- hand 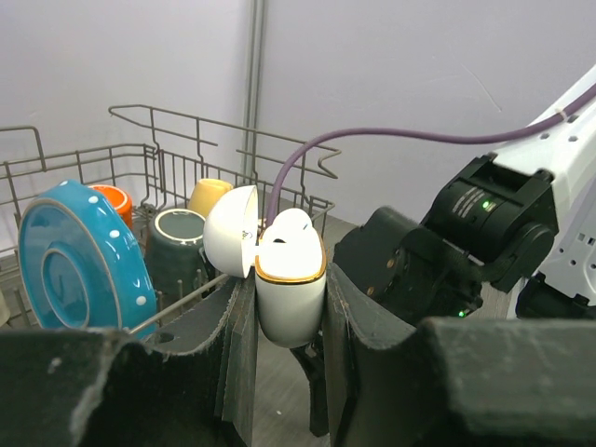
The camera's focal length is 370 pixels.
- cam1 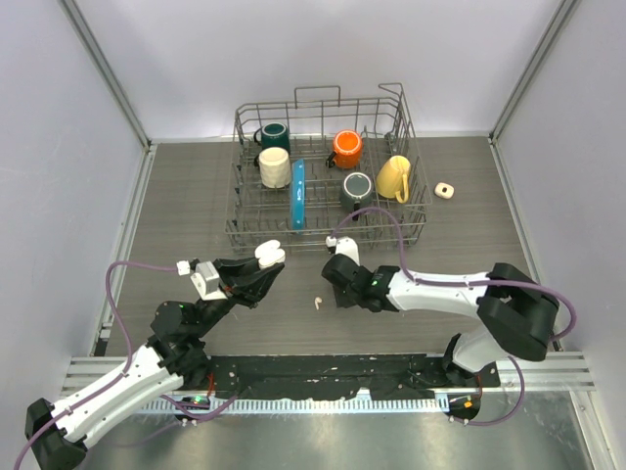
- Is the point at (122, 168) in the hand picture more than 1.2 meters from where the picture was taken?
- No
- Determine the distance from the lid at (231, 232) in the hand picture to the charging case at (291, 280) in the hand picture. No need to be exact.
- 0.02 meters
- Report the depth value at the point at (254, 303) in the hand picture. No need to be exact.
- 0.12 meters
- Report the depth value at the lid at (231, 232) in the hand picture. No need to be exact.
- 0.10 meters
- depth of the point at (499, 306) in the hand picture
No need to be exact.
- 0.64 meters
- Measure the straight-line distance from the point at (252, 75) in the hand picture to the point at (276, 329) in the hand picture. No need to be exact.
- 0.92 meters
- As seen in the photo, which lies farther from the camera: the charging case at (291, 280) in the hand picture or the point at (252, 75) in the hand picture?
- The point at (252, 75) in the hand picture
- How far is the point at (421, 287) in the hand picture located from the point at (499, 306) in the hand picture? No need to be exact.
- 0.49 meters
